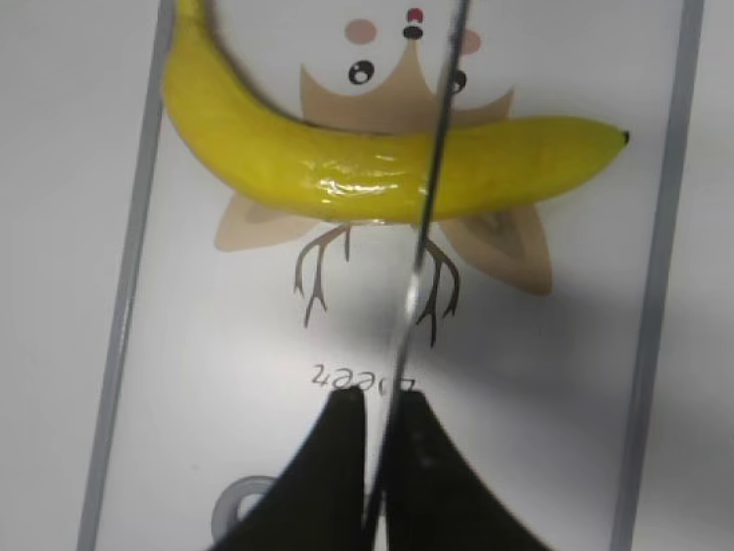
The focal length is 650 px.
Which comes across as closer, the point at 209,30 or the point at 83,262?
the point at 209,30

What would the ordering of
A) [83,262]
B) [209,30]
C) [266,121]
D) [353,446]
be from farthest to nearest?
[83,262] > [209,30] > [266,121] > [353,446]

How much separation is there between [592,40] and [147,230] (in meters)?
0.20

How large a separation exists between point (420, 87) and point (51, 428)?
0.21 meters

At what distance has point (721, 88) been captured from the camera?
262mm

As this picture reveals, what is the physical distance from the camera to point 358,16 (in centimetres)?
27.0

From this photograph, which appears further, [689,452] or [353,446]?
[689,452]

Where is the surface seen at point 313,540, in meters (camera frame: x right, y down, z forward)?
(-0.006, 0.029, 0.073)

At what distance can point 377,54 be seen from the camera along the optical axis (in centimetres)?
27.0

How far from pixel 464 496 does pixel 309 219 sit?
200 mm

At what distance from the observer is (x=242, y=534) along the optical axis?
0.245 ft

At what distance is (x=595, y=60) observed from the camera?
263mm

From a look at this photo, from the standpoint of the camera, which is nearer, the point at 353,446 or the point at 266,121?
the point at 353,446

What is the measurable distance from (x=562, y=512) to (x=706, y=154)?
154mm

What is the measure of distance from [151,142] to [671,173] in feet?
0.70

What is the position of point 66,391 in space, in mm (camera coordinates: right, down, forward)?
(-130, 50, 287)

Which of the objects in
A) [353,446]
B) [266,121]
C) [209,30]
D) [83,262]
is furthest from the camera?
[83,262]

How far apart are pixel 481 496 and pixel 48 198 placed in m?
0.26

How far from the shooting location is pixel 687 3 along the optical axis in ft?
0.86

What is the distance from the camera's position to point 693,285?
0.867 ft

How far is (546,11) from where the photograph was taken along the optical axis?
264 mm

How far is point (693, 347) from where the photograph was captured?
26.5 centimetres

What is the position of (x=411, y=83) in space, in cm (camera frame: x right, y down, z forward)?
(1.8, -7.9, 26.9)
